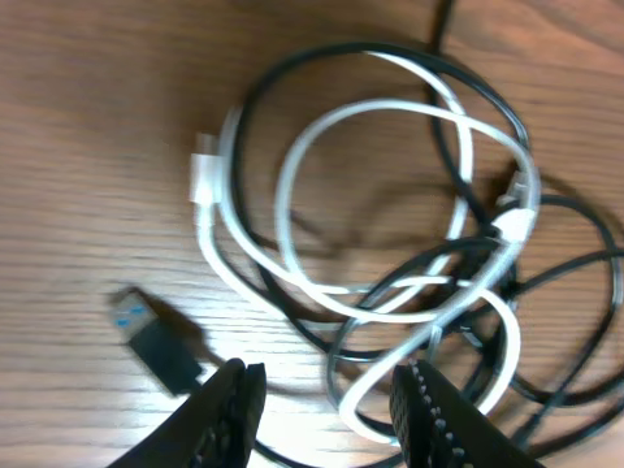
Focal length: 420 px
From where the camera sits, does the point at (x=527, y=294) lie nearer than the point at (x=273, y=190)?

no

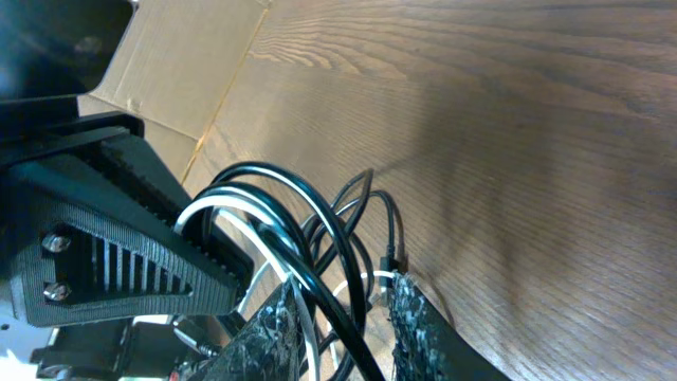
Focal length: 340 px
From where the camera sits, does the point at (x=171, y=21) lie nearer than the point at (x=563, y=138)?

no

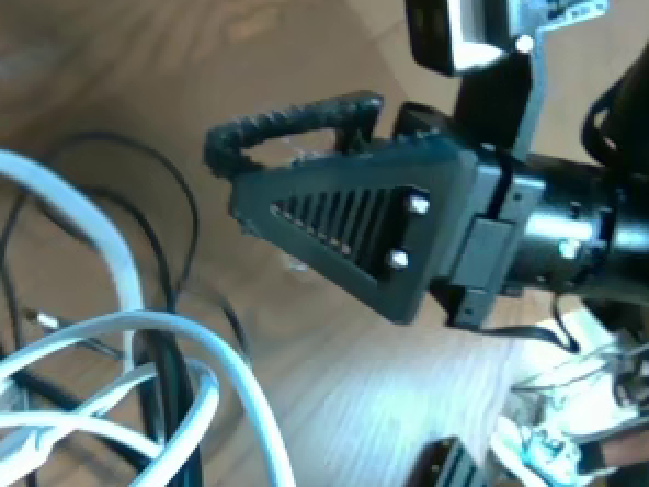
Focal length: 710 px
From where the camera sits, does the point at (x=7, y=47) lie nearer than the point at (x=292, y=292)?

yes

